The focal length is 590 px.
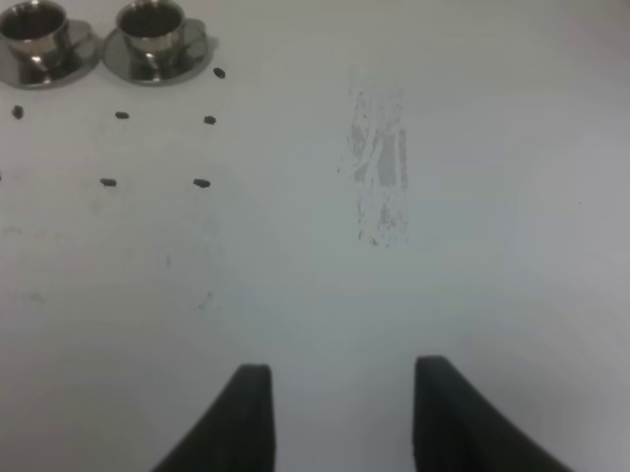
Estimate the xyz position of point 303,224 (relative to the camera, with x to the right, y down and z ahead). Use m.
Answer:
(-0.007, -0.011, 0.438)

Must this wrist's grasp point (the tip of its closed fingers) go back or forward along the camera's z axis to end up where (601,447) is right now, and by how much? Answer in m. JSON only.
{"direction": "back", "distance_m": 0.018}

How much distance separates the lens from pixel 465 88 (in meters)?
0.53

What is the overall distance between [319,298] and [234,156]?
0.15m

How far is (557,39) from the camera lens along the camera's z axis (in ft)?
1.87

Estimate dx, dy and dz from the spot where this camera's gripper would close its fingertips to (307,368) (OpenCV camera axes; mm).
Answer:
(-8, 50, 253)

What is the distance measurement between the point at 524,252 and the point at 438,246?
0.06m

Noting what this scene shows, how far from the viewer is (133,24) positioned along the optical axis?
523 mm

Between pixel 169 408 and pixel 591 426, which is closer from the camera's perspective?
pixel 591 426

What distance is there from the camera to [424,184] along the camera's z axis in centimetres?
46.2

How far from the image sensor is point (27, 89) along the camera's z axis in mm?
516

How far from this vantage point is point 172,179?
46.2 centimetres

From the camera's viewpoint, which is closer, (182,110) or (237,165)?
(237,165)

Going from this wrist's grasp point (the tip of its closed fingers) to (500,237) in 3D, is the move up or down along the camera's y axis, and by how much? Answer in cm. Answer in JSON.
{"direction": "up", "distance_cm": 3.3}

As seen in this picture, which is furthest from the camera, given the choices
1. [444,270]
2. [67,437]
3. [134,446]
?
[444,270]

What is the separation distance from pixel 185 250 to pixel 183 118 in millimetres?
136

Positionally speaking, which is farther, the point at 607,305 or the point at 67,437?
the point at 607,305

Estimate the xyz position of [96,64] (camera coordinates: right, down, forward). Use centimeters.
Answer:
(-19.4, -15.8, 53.8)

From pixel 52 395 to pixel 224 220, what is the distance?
0.16 meters

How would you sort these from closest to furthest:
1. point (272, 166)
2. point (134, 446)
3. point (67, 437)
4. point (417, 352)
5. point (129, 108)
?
point (67, 437)
point (134, 446)
point (417, 352)
point (272, 166)
point (129, 108)

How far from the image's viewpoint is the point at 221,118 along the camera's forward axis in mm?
502

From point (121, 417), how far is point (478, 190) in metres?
0.39

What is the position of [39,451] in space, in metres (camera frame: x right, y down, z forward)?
(-0.039, 0.030, 0.085)

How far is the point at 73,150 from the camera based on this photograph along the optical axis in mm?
478

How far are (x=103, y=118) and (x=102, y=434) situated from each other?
1.441ft

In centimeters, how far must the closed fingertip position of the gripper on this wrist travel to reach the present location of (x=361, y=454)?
24.3

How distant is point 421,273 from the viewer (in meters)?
0.41
